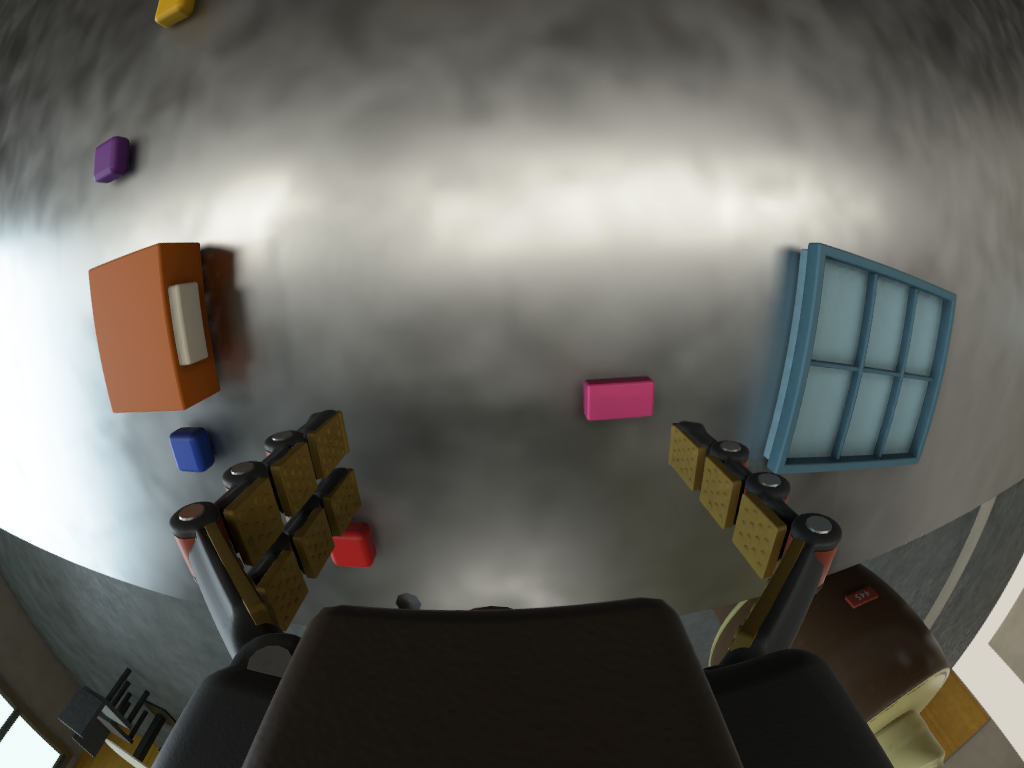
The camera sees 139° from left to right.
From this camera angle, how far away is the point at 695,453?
14.0 cm

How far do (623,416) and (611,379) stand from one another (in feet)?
0.08

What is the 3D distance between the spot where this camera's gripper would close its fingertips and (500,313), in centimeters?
11.3

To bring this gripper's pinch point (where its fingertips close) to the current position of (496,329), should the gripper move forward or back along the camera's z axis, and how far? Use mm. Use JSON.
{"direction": "forward", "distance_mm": 90}

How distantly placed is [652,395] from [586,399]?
4.3 cm

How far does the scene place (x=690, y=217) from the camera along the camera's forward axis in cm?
23.8

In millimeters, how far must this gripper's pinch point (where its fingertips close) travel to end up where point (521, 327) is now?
110

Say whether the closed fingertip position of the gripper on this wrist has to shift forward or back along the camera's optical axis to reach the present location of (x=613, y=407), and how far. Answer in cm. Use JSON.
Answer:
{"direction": "forward", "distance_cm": 9.1}

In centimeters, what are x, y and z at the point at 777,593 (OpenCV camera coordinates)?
(5.5, 4.4, 6.8)

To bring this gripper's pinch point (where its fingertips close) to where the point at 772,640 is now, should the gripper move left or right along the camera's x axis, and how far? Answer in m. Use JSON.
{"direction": "right", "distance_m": 0.050}

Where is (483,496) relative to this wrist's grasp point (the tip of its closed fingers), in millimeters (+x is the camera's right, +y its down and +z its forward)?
(-19, 52, 123)

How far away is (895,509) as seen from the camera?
315 mm

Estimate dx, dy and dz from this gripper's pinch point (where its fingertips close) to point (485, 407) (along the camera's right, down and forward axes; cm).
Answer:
(-1.6, -1.3, 10.4)

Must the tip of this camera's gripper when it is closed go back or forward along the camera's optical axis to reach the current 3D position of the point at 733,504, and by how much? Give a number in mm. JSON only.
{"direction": "back", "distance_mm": 51}

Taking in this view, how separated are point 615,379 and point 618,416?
0.92 inches

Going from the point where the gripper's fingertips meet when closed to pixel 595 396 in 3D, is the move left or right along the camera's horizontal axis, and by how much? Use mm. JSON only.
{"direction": "right", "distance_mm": 52}

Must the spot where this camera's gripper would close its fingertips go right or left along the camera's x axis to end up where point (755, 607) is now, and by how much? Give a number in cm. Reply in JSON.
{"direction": "right", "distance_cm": 4.9}

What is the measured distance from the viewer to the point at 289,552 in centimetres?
11.0

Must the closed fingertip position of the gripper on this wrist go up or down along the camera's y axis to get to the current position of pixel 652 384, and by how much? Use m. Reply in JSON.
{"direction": "up", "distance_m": 0.028}

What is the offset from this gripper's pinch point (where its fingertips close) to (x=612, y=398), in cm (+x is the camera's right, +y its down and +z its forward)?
(6.3, -1.9, 8.9)
